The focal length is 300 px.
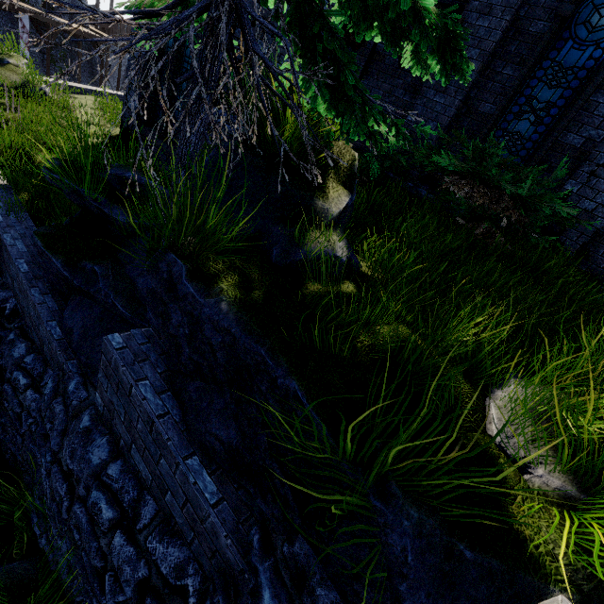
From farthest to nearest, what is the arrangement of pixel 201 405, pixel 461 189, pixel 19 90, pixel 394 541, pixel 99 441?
1. pixel 19 90
2. pixel 461 189
3. pixel 99 441
4. pixel 201 405
5. pixel 394 541

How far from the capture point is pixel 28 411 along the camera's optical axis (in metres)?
3.97

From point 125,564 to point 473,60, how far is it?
9.92 meters

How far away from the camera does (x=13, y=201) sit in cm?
570

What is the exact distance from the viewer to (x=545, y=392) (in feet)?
6.95

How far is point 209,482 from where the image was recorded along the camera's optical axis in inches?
80.9

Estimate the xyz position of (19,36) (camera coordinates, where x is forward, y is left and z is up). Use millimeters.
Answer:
(21891, 20488, 19257)

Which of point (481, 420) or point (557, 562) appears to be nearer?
point (557, 562)

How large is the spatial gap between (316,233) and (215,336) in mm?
1397

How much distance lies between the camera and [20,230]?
5.14 metres

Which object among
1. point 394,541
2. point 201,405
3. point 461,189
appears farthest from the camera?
point 461,189

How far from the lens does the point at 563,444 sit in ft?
6.46

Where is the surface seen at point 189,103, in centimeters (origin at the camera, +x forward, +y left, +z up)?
(244, 91, 161)

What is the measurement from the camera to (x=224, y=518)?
1.93 meters

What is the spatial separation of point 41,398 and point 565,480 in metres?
5.06

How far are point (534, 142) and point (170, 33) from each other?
730cm

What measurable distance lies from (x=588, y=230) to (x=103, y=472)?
8.59 meters

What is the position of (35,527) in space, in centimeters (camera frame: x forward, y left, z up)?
(351, 310, -262)

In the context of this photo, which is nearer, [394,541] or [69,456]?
[394,541]

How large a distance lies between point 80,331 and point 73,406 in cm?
95

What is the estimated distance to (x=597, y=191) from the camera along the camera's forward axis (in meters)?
5.77

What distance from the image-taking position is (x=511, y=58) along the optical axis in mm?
6410

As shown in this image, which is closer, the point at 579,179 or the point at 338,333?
the point at 338,333
